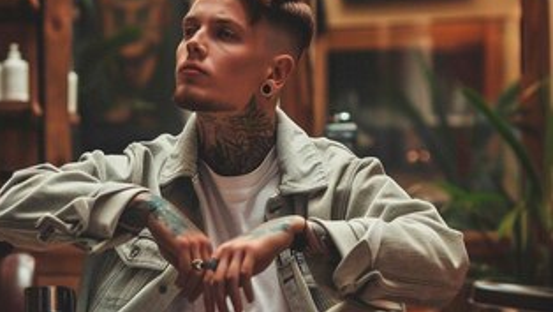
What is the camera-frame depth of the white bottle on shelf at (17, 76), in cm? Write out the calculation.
Edges: (15, 43), (16, 102)
Real size across the view ≈ 20.4 cm
Apparent size = √((16 − 15)² + (102 − 43)²) = 59 px
Focal length ≈ 1770 px
Distance from the camera = focal length × real size / apparent size = 1770 × 20.4 / 59 = 612.0 cm
